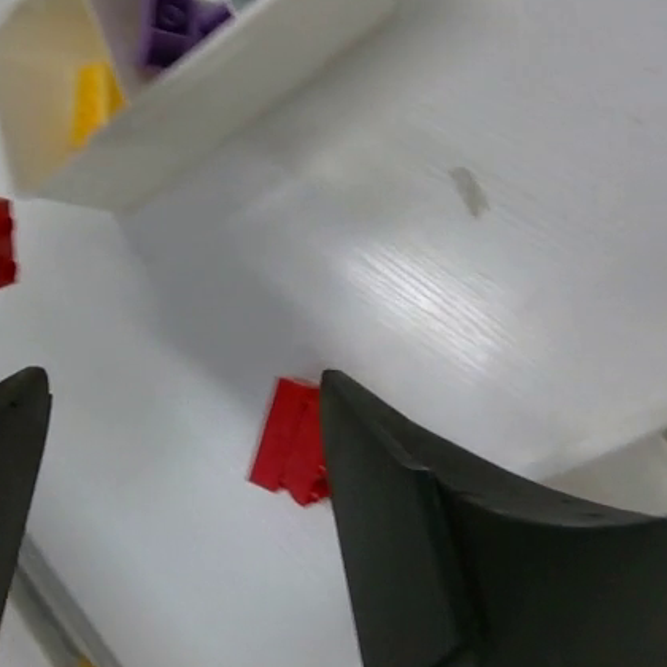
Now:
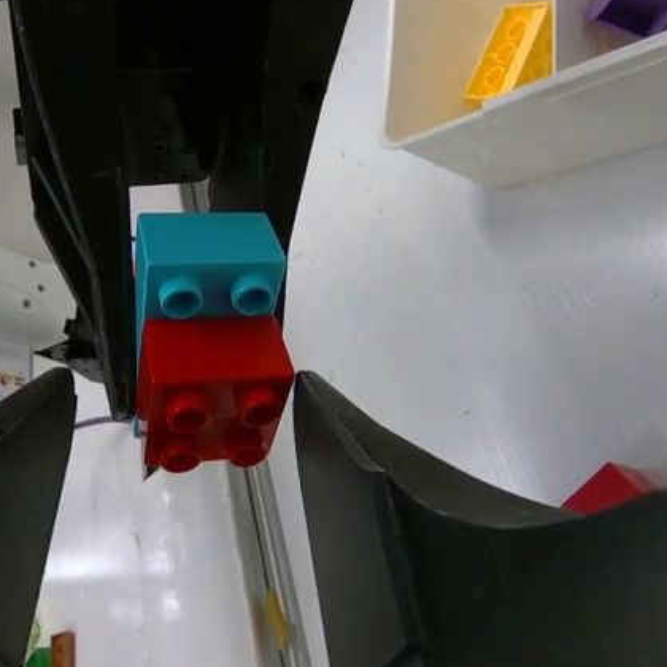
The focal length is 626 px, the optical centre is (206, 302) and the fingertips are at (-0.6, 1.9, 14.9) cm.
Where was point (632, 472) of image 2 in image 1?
[298, 376]
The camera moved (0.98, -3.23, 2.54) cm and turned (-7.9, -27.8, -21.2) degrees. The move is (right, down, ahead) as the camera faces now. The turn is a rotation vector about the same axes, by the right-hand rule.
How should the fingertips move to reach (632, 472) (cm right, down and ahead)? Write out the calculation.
Same point in image 1: (298, 376)
Lens distortion: small
With the camera's turn undone = (298, 376) rotated by (7.9, 27.8, 21.2) degrees = (625, 394)
Shift in y = 394 - 472 = -78 px
Pixels from centre = 394 - 302 = 92 px
Depth = (focal length * move down - pixels from centre * move ahead) / shift = (626 * (-3.23) - 92 * 2.54) / (-78) = (-2021.98 - 233.68) / (-78) = -2255.66 / (-78) = 28.9 cm
Right of the camera ≈ 20.0 cm
Down from the camera ≈ 8.0 cm
Offset = (right, down, depth) - fingertips = (20.0, 8.0, 28.9) - (-0.6, 1.9, 14.9) = (20.6, 6.1, 14.0) cm
Between the fingers? no
